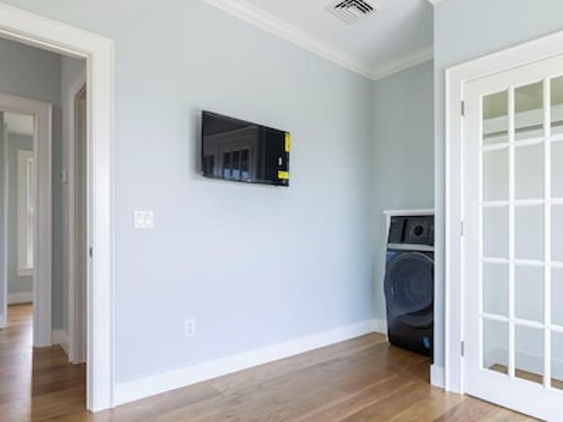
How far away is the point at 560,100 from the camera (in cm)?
188

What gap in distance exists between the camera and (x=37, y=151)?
3762 mm

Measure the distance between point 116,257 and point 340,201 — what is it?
197 cm

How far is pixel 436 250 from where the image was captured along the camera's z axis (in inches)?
95.7

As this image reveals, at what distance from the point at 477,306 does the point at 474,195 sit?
697 mm

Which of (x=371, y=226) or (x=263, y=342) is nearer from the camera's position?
(x=263, y=342)

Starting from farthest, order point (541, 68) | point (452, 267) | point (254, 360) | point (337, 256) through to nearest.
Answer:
point (337, 256) → point (254, 360) → point (452, 267) → point (541, 68)

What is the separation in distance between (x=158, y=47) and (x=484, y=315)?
2.65 m

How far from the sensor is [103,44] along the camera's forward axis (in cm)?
237

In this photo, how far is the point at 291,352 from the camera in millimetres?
3086

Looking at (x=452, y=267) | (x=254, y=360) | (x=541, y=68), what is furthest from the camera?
(x=254, y=360)

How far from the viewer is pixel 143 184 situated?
2476 mm

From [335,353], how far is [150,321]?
1.51m

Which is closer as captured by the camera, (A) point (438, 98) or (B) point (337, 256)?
(A) point (438, 98)

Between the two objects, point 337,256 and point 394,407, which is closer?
point 394,407

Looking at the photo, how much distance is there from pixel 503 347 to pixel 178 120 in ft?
8.22

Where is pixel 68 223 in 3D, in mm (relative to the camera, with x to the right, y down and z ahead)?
(-1788, 122, 3519)

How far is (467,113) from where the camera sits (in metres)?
2.27

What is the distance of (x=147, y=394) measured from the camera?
2.42 m

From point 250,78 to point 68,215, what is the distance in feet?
6.48

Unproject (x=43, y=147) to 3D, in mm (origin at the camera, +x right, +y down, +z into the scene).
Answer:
(-2101, -558, 3756)

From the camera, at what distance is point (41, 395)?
99.5 inches

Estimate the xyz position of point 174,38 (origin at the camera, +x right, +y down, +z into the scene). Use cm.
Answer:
(-67, -112, 263)
